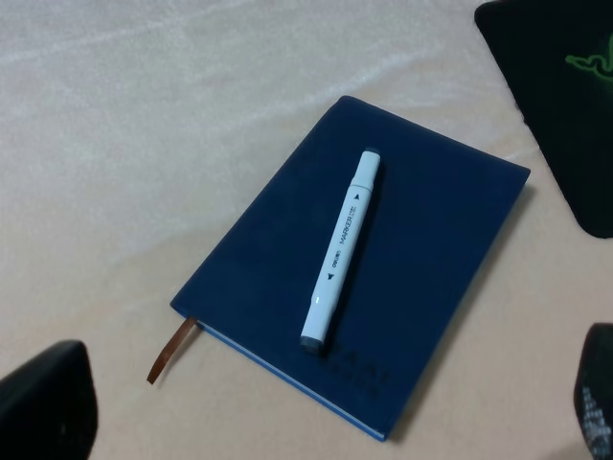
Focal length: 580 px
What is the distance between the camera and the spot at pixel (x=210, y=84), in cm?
46.5

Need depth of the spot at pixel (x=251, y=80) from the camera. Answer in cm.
46.7

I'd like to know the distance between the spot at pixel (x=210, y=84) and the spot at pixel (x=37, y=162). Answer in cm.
14.1

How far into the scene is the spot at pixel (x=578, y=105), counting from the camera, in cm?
44.1

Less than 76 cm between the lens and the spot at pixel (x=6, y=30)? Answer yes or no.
yes

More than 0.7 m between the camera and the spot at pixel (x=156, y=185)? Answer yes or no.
no

